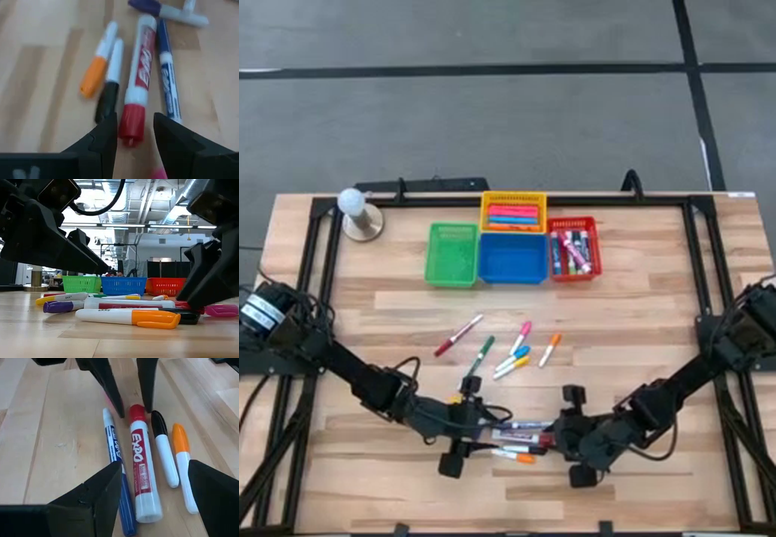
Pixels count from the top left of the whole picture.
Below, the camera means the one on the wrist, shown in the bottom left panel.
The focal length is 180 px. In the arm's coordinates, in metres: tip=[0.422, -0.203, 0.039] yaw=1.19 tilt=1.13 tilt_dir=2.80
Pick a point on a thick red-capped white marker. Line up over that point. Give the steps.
Thick red-capped white marker: pixel (142, 474)
Going straight down, the gripper lands at: (157, 492)
Offset right in the image: about -0.011 m
Offset up in the image: about 0.014 m
Image right, in the arm's axes = (cos(yaw), sin(yaw)) = (cos(1.19), sin(1.19)) = (0.372, 0.928)
Image up, in the arm's axes = (-sin(yaw), cos(yaw)) = (-0.928, 0.372)
Move = offset right * image right + offset up * image up = -0.011 * (0.372, 0.928) + 0.014 * (-0.928, 0.372) = (-0.017, -0.005) m
Target = tip + move = (0.422, -0.203) + (-0.017, -0.005) = (0.405, -0.208) m
Length of the move = sqrt((-0.017)^2 + (-0.005)^2) = 0.018 m
Lined up already (within 0.02 m)? 0.018 < 0.02, so yes
